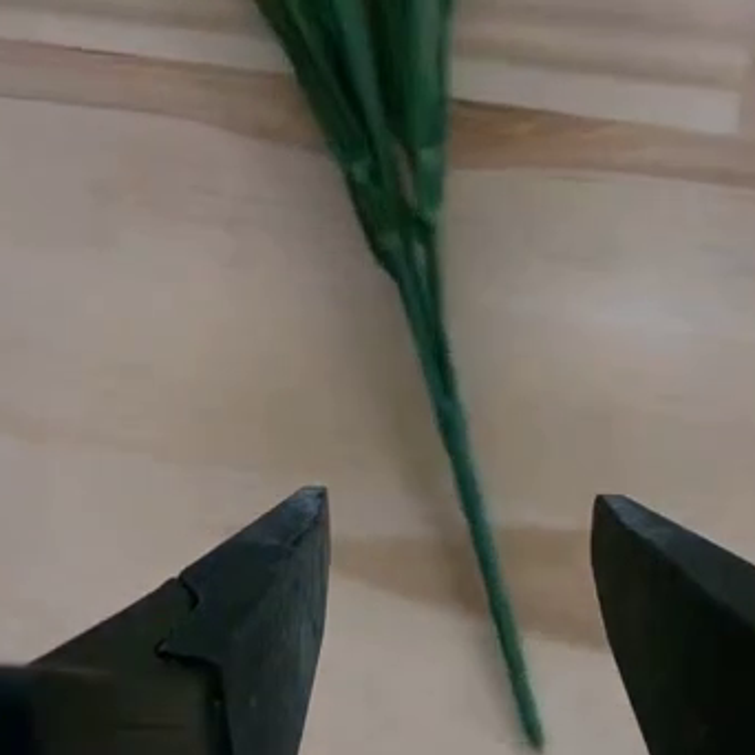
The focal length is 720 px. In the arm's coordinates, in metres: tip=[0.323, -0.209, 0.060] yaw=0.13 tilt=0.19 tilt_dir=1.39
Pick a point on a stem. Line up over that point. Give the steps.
Stem: pixel (455, 455)
Going straight down, the gripper lands at: (434, 444)
Offset right in the image ≈ 0.005 m
Offset up in the image ≈ -0.002 m
Image right, in the arm's axes = (cos(yaw), sin(yaw)) = (cos(0.13), sin(0.13)) = (0.992, 0.130)
Image up, in the arm's axes = (-sin(yaw), cos(yaw)) = (-0.130, 0.992)
Move = offset right · image right + offset up · image up = 0.005 · (0.992, 0.130) + (-0.002) · (-0.130, 0.992) = (0.005, -0.001) m
New position = tip + move = (0.323, -0.209) + (0.005, -0.001) = (0.328, -0.210) m
Length of the move = √(0.005² + (-0.001)²) = 0.005 m
Lined up before moving (within 0.02 m)? 0.005 < 0.02, so yes
